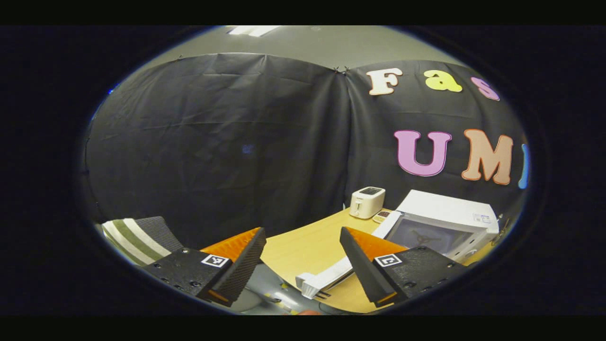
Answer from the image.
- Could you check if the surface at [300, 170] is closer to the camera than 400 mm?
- no
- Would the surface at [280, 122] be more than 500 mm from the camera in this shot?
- yes
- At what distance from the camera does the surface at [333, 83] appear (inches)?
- 33.4 in
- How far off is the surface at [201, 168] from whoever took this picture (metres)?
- 0.582 m
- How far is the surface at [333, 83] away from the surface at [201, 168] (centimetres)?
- 98.6 cm
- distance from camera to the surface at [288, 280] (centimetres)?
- 33.0 cm
